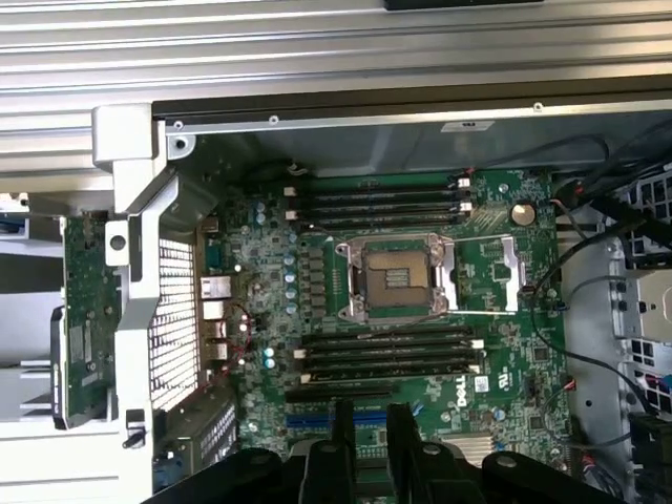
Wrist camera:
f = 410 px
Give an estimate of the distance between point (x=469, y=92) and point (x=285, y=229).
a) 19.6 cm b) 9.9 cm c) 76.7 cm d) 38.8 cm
a
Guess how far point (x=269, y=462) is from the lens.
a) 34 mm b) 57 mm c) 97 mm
c
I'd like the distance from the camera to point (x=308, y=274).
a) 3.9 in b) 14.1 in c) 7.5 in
b
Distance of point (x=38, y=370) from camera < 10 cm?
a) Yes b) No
b
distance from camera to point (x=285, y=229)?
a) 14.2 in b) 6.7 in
a
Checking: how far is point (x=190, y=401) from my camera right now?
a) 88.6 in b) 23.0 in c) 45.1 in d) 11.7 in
d
